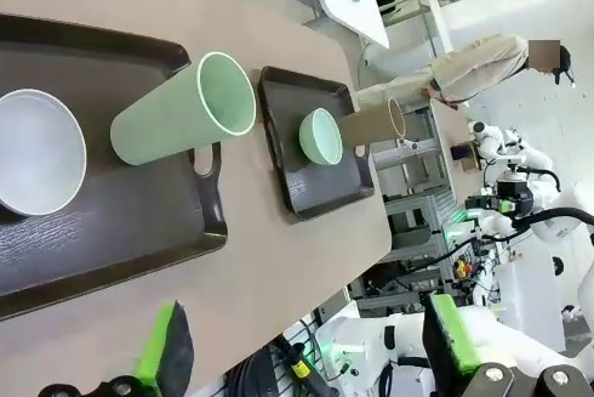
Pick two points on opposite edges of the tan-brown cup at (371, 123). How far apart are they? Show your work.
True span ≈ 7.4 cm
Opposite edges: (367, 107), (376, 141)
Apparent span = √((376 - 367)² + (141 - 107)²) = 35 px
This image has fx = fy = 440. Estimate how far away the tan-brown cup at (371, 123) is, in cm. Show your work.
Depth = focal length × true span / apparent span = 440 × 7.4 / 35 = 93.0 cm
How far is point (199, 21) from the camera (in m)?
0.67
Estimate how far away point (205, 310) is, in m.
0.54
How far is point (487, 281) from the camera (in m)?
2.60
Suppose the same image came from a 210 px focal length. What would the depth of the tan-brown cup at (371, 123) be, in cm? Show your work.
Depth = focal length × true span / apparent span = 210 × 7.4 / 35 = 44.4 cm
